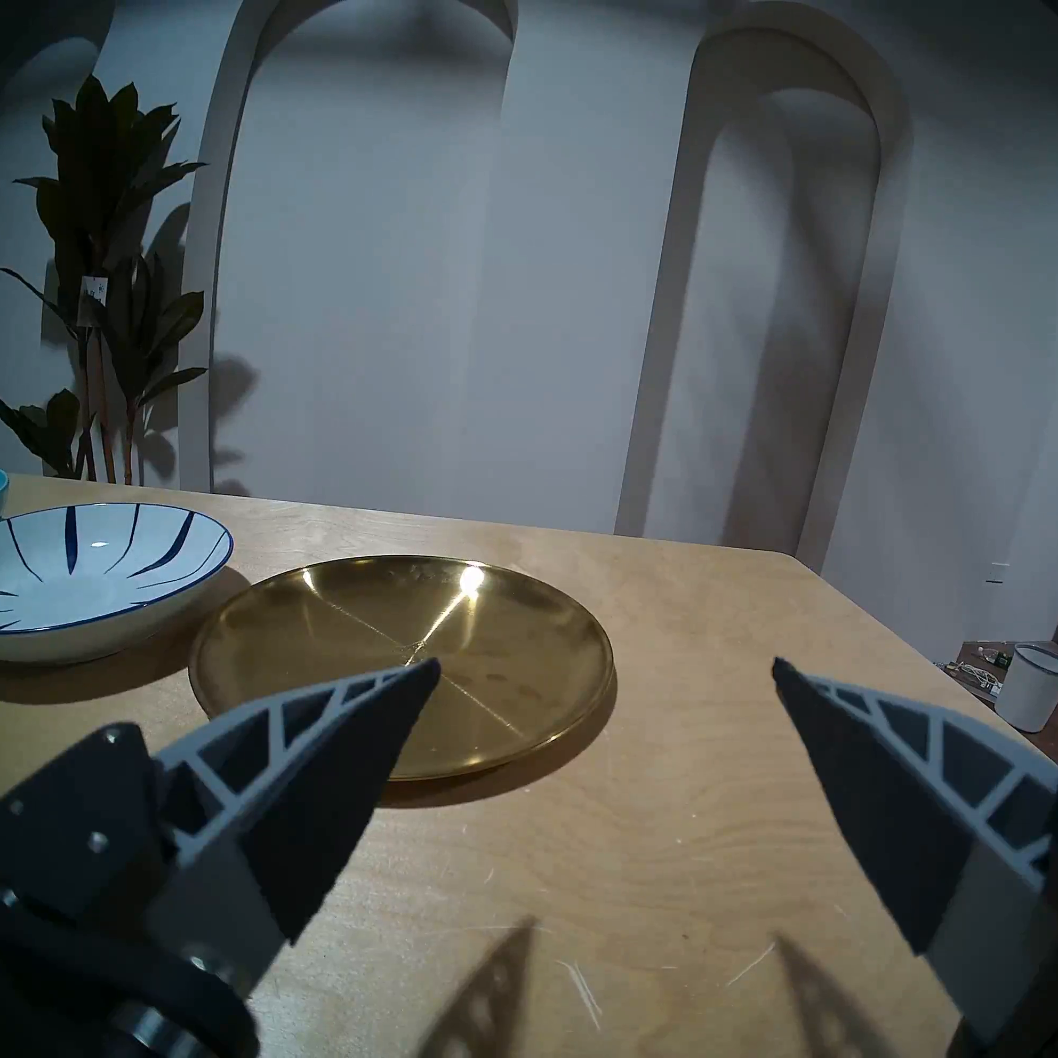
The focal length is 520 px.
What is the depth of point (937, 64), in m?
1.39
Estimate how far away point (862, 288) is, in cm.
174.4
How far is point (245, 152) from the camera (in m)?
1.27
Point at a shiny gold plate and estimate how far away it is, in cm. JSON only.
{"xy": [401, 636], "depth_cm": 31.0}
